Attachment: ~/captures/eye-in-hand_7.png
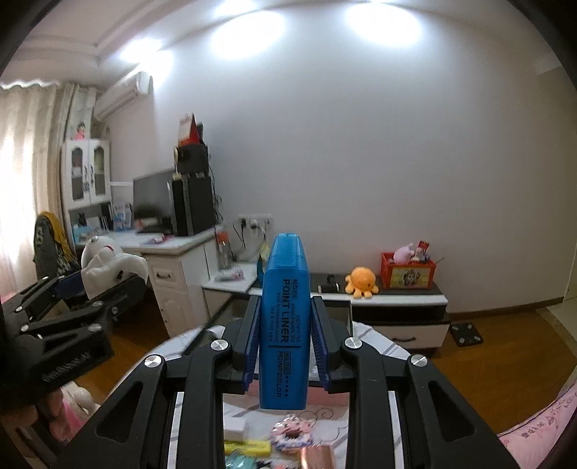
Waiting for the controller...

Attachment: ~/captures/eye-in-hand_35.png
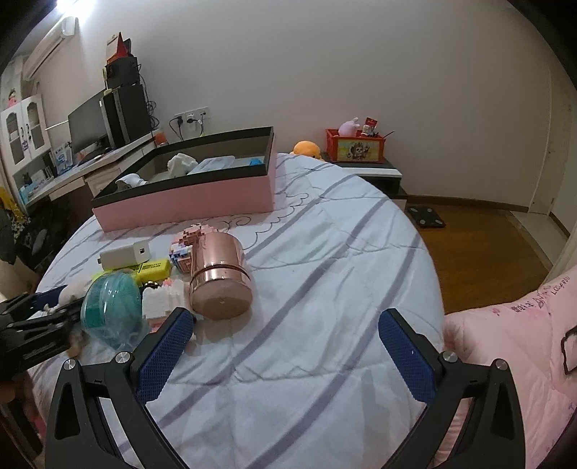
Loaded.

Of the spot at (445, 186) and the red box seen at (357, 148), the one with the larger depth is the spot at (445, 186).
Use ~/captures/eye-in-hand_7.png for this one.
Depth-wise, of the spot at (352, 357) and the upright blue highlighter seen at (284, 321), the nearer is the spot at (352, 357).
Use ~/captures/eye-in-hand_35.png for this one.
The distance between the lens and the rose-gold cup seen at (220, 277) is fourteen centimetres.
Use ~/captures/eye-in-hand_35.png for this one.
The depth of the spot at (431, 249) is one hundred fifteen centimetres.
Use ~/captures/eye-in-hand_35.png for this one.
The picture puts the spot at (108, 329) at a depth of eleven centimetres.
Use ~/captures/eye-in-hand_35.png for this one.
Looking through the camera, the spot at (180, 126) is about one hundred eighteen centimetres away.
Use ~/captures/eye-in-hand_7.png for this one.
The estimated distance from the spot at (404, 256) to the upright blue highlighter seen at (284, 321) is one hundred twenty-eight centimetres.
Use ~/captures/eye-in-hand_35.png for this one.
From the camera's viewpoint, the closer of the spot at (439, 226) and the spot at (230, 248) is the spot at (230, 248).
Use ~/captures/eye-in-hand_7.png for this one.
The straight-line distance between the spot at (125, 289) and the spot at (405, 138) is one hundred fifty centimetres.
